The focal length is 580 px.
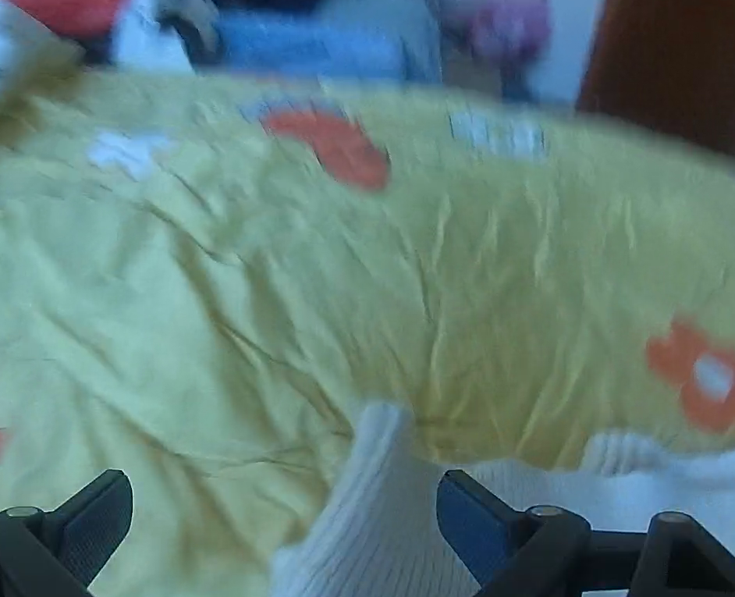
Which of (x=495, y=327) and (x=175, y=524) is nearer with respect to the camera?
(x=175, y=524)

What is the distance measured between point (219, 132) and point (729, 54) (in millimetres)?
2365

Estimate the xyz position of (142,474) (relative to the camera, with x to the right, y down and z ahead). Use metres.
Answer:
(-0.085, 0.067, 0.203)

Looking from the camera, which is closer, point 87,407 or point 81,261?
point 87,407

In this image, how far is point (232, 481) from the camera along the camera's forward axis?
210mm

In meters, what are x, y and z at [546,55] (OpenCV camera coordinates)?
(0.684, -0.901, 1.966)

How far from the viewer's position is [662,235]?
0.440m

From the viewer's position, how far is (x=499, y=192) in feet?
1.415

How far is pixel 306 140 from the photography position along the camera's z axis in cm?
42.0

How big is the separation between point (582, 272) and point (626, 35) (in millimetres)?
2034

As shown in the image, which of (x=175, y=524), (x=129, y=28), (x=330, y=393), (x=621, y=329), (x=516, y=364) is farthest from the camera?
(x=129, y=28)

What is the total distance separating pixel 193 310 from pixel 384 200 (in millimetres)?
169

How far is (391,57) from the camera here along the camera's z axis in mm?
678

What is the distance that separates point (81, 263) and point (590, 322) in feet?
0.955

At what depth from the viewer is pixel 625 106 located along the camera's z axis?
2.095 meters

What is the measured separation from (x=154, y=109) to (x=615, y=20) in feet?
6.692

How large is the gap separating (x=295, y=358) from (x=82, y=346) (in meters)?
0.100

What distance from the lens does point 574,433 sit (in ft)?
0.875

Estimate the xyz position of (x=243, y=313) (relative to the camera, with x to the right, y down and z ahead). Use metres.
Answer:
(-0.060, 0.007, 0.278)

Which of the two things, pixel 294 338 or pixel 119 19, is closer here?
pixel 294 338

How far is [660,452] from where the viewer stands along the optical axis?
246 mm

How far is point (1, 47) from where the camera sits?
368 mm

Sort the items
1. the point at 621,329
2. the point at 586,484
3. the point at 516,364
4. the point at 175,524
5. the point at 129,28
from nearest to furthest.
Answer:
1. the point at 175,524
2. the point at 586,484
3. the point at 516,364
4. the point at 621,329
5. the point at 129,28
